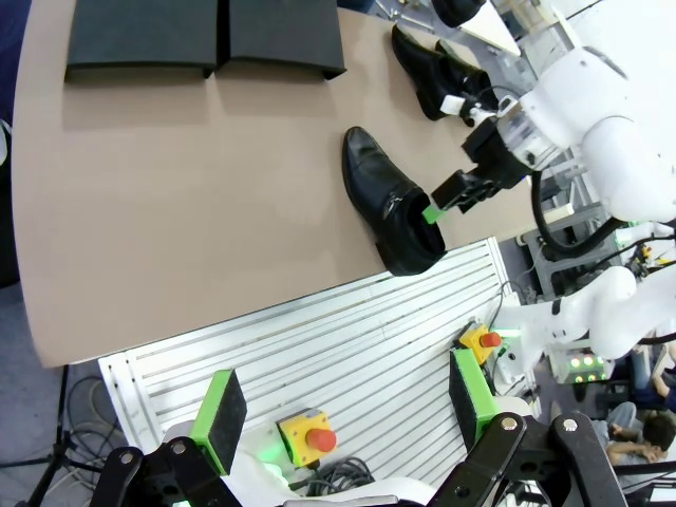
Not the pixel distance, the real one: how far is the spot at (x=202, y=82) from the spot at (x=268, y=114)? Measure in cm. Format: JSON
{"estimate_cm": 12.0}

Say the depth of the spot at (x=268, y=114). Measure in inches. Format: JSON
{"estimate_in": 22.7}

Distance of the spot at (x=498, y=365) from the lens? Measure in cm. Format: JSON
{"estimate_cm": 94.4}

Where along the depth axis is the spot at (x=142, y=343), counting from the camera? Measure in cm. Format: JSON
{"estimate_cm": 40.4}

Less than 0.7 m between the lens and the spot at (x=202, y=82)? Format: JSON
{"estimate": true}

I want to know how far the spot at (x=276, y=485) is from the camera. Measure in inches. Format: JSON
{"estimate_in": 18.1}

